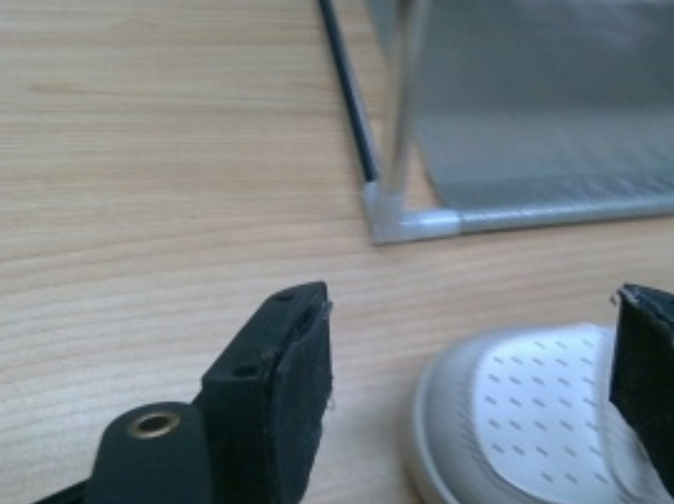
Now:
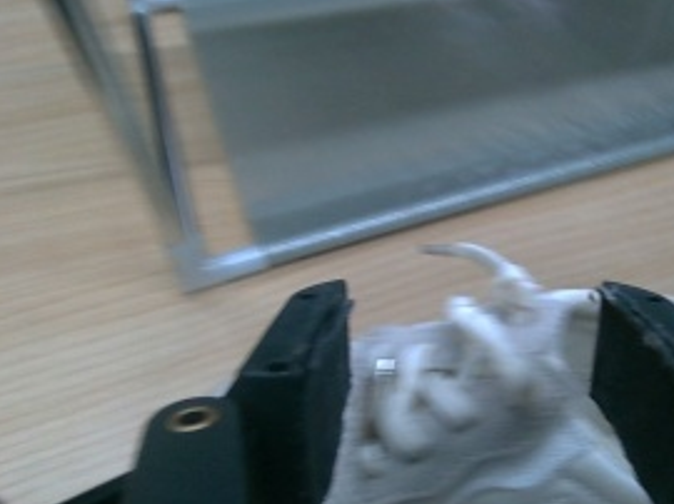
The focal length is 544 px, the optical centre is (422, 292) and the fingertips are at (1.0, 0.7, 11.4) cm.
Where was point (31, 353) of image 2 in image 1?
[224, 274]
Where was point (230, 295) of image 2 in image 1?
[418, 255]
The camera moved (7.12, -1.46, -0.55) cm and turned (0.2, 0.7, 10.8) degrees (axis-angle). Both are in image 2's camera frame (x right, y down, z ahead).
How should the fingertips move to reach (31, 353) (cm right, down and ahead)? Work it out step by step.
In image 1: (224, 274)
Lens distortion: small
Without the rotation = (224, 274) rotated by (-0.2, -0.7, -10.8) degrees = (217, 314)
Disparity in x = 217 − 31 = 186 px
Pixels from centre = 217 − 422 = -205 px
Depth = (focal length × move right − pixels from centre × move ahead) ÷ disparity = (544 × 7.12 − (-205) × (-0.55)) ÷ 186 = (3873.28 − 112.75) ÷ 186 = 3760.53 ÷ 186 = 20.2 cm
Right of the camera ≈ -14.7 cm
Down from the camera ≈ 2.3 cm
Offset = (right, down, depth) − fingertips = (-14.7, 2.3, 20.2) − (1.0, 0.7, 11.4) = (-15.7, 1.6, 8.8) cm
Between the fingers? no
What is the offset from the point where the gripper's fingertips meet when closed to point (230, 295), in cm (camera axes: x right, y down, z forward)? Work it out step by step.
In image 1: (418, 255)
Lens distortion: small
Without the rotation = (418, 255) rotated by (-0.2, -0.7, -10.8) degrees = (405, 259)
Disparity in x = 405 − 230 = 175 px
Pixels from centre = 405 − 422 = -17 px
Depth = (focal length × move right − pixels from centre × move ahead) ÷ disparity = (544 × 7.12 − (-17) × (-0.55)) ÷ 175 = (3873.28 − 9.35) ÷ 175 = 3863.93 ÷ 175 = 22.1 cm
Right of the camera = (x − centre x) × depth ÷ focal length = (230 − 422) × 22.1 ÷ 544 = -7.8 cm
Down from the camera = (y − centre y) × depth ÷ focal length = (295 − 292) × 22.1 ÷ 544 = 0.1 cm
Offset = (right, down, depth) − fingertips = (-7.8, 0.1, 22.1) − (1.0, 0.7, 11.4) = (-8.8, -0.6, 10.7) cm
Between the fingers? no
